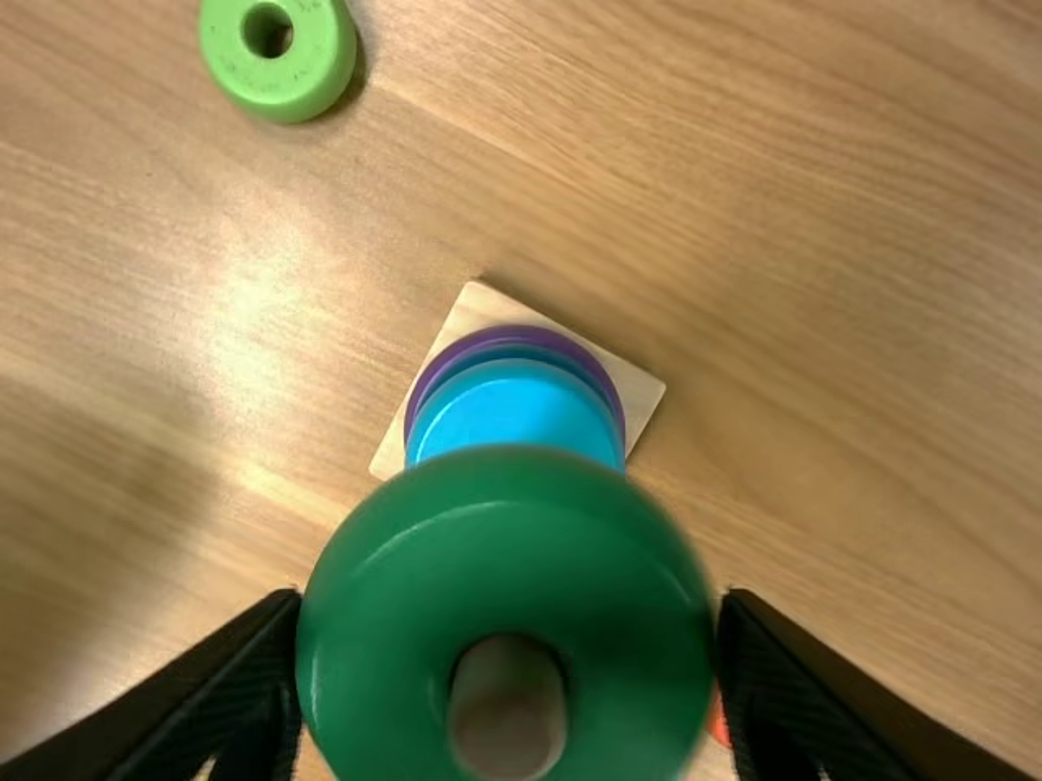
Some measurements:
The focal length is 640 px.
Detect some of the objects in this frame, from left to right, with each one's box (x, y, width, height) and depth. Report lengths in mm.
1. square wooden base: [370, 281, 296, 199], 229 mm
2. purple wooden ring: [404, 325, 221, 118], 216 mm
3. purple wooden ring: [405, 342, 219, 104], 200 mm

